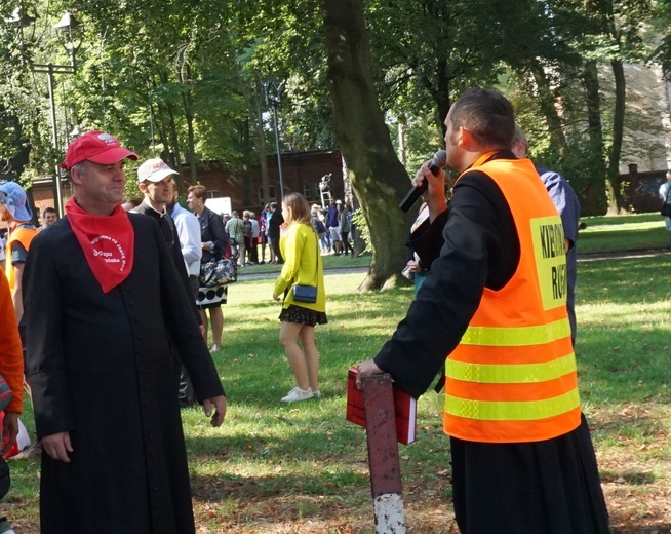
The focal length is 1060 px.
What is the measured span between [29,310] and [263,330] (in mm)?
11202

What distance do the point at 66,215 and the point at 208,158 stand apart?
2221 inches

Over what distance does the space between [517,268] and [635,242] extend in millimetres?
26478

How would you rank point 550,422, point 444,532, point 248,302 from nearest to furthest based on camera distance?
point 550,422
point 444,532
point 248,302

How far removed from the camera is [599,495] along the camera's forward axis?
3.84 metres

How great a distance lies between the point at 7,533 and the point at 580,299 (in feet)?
41.5

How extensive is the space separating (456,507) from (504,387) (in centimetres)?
52

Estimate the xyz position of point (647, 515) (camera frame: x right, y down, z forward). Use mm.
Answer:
(1728, 1371, 5852)

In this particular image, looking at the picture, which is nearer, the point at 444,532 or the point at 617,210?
the point at 444,532

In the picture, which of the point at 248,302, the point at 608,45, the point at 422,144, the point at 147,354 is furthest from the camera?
the point at 422,144

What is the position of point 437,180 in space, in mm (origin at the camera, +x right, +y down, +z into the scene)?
(415, -353, 4305)

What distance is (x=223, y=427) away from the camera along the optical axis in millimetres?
8773

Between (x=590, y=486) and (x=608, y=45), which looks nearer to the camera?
(x=590, y=486)

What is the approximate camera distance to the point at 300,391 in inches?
383

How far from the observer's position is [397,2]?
2523 cm

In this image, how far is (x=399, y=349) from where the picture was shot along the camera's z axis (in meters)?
3.52

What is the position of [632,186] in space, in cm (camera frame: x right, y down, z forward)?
(1527, -414, 5438)

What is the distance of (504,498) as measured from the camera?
358 centimetres

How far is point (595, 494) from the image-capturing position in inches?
150

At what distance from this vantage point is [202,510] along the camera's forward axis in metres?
6.56

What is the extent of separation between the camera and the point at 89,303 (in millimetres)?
4277

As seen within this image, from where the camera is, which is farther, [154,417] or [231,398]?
[231,398]

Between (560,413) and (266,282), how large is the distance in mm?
22889
